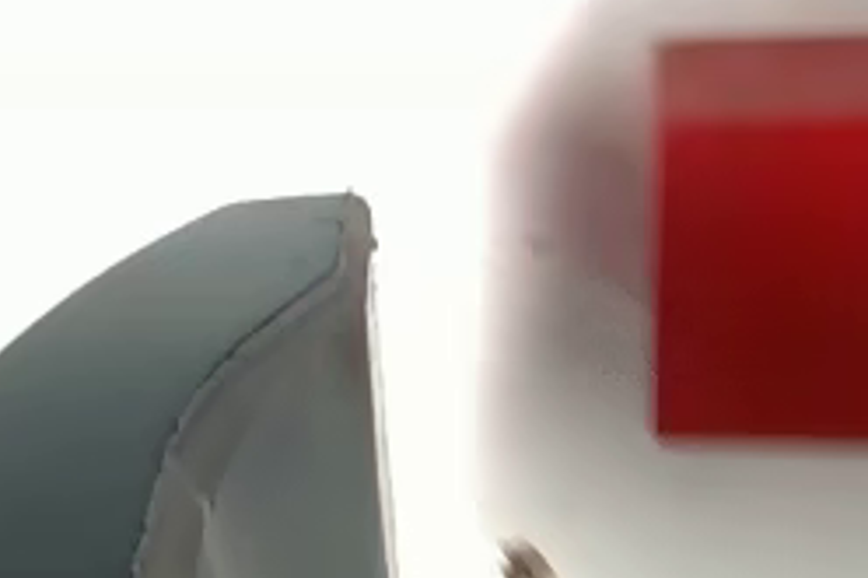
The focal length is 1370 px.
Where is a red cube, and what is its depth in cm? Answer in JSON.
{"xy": [848, 232], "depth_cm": 14.8}
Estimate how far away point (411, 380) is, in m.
0.210
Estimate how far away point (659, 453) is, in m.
0.206
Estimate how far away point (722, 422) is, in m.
0.161
